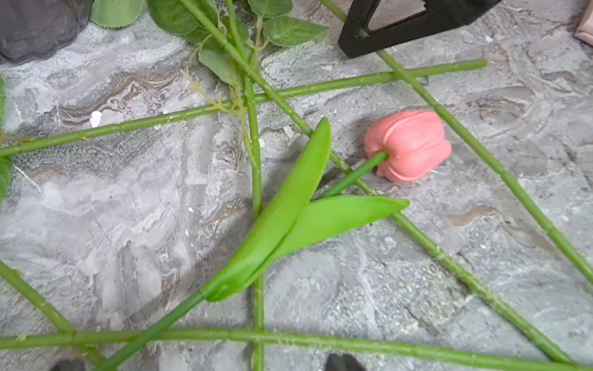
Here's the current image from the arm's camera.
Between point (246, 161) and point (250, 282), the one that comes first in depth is point (250, 282).
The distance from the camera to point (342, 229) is 21.1 cm.
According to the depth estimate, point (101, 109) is 21.9 cm from the camera.
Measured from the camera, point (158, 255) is 19.7 cm away.
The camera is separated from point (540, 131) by 29.6 cm.
